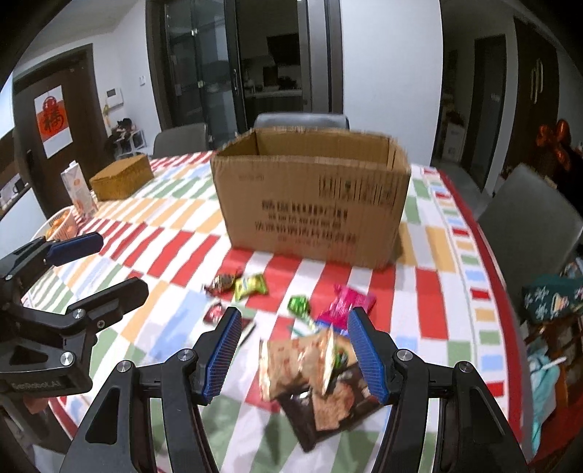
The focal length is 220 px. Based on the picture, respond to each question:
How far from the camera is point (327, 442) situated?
15.0 centimetres

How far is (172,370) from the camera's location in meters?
0.064

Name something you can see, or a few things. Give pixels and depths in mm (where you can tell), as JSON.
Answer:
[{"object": "carton", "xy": [78, 193]}, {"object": "brown snack bag", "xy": [324, 386], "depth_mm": 170}]

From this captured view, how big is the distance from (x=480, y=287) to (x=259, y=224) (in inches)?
13.70

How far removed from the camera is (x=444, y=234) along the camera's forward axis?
347mm

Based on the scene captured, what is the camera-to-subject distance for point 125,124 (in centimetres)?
144.3

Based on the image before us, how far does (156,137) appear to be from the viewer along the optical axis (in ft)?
2.785

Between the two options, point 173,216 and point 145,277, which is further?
point 173,216

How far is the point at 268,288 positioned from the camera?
0.950 ft

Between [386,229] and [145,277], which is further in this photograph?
[145,277]

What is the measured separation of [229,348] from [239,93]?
1.742 meters

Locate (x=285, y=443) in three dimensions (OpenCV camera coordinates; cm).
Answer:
(-0.8, 17.9, 15.2)

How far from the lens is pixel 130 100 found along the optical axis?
136.4cm

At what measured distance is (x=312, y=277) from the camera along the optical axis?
0.984 ft

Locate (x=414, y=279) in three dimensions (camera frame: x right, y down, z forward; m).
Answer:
(0.168, 0.040, 0.283)

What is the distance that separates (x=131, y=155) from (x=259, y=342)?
7.520 ft

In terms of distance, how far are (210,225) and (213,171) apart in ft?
0.548

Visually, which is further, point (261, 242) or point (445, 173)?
point (445, 173)
